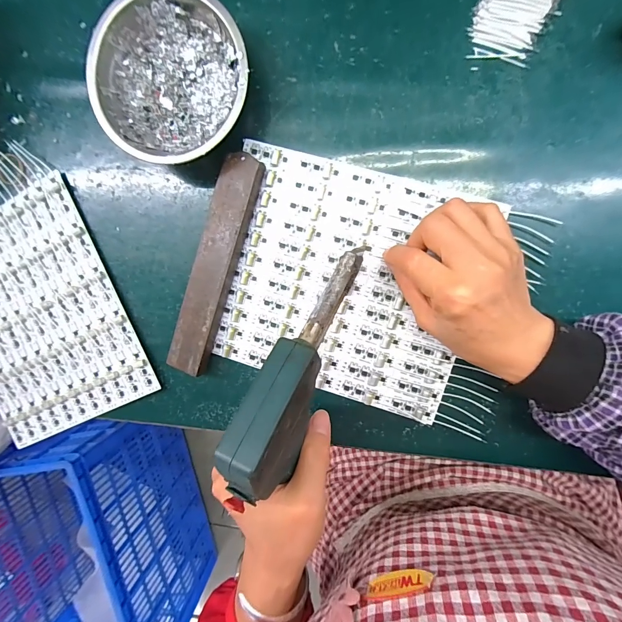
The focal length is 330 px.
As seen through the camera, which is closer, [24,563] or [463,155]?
[463,155]

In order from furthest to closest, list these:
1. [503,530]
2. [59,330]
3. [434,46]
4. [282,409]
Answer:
[59,330] → [434,46] → [503,530] → [282,409]

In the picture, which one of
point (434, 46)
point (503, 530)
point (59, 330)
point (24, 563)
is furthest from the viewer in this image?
point (24, 563)

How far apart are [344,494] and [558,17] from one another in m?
0.483

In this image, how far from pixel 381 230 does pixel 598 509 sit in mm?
382

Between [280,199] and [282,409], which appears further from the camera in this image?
[280,199]

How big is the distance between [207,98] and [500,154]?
9.64 inches

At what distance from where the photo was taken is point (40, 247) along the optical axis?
1.054 feet

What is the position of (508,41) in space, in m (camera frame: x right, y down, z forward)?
(0.150, -0.206, 0.251)

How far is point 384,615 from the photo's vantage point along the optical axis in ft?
0.623

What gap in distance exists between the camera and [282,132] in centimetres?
28.5

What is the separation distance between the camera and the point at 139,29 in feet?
0.858

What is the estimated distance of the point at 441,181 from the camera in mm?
273

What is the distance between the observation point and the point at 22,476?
102.9 centimetres

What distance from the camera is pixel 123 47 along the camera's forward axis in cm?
26.5

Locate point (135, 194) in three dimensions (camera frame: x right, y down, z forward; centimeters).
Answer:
(-16.4, -10.9, 30.8)

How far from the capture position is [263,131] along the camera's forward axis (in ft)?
0.938

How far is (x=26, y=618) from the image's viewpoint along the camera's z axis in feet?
3.312

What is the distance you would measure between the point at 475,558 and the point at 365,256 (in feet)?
0.742

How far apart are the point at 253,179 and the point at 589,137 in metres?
0.264

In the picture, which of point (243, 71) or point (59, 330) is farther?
point (59, 330)

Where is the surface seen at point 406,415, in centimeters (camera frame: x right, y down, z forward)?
(8.6, 9.5, 29.8)

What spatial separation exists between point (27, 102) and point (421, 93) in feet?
1.152
